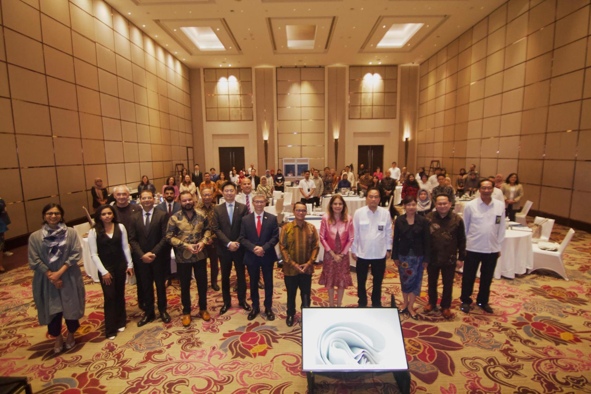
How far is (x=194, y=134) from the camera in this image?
17.5 meters

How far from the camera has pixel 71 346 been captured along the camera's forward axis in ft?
10.9

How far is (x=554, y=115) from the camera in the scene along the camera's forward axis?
27.6ft

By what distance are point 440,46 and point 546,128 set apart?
7528 millimetres

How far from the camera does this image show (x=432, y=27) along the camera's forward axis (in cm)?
1209

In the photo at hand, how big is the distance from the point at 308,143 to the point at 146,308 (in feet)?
49.3

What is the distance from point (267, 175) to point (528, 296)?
31.7ft

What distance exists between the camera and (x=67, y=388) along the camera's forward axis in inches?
108

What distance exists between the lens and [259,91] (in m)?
17.2

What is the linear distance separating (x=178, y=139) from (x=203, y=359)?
559 inches

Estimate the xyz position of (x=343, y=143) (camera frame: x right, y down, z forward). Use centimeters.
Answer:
(287, -321, 1759)

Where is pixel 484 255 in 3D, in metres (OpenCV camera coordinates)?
(2.42, 0.75, 3.78)

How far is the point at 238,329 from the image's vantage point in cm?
367

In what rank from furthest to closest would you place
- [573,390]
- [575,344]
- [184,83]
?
1. [184,83]
2. [575,344]
3. [573,390]

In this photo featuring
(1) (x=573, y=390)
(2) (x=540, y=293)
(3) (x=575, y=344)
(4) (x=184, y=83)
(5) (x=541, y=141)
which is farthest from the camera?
(4) (x=184, y=83)

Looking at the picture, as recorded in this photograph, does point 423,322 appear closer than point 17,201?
Yes

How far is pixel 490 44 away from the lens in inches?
428

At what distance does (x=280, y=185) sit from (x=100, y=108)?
21.1 ft

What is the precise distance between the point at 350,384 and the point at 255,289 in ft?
5.34

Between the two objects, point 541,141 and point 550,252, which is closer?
point 550,252

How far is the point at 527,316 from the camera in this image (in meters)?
3.88

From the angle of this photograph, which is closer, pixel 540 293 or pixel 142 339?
pixel 142 339

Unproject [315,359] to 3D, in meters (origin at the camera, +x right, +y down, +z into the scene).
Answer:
(0.16, 1.31, 2.38)
